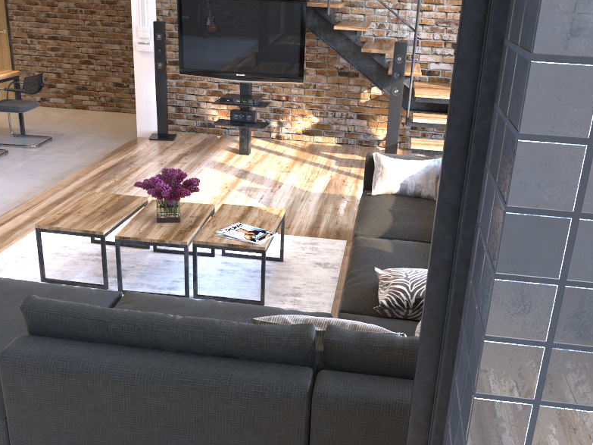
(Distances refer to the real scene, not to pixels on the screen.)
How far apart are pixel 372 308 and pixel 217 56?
4.11 meters

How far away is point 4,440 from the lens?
7.07ft

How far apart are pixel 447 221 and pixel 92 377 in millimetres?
1648

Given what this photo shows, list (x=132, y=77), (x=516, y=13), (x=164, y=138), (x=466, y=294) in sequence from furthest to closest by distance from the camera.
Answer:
(x=132, y=77) → (x=164, y=138) → (x=466, y=294) → (x=516, y=13)

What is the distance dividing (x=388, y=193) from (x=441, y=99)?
225 centimetres

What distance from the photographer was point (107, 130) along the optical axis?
27.8 ft

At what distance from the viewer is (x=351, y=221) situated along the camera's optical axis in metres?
5.07

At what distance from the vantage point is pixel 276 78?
21.0 feet

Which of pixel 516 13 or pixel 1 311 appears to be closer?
pixel 516 13

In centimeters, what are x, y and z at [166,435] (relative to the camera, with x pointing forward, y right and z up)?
(205, -40, -66)

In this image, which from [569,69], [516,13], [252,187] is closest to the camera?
[569,69]

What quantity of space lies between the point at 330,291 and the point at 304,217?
131cm

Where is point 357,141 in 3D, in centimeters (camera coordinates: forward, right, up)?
(743, 67, 89)

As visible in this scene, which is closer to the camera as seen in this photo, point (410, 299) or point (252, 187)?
point (410, 299)

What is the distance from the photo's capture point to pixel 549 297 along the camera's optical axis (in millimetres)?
472

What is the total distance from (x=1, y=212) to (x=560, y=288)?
5.68m

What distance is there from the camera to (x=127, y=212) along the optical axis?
399 centimetres

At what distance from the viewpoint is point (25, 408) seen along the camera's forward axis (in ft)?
6.89

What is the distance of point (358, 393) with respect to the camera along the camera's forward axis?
1.93 metres

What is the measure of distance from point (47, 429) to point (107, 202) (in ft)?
7.25

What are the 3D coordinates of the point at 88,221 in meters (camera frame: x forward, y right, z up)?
(3.81, -1.18, 0.00)

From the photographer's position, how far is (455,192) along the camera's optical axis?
2.06 feet

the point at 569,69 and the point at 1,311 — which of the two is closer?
the point at 569,69
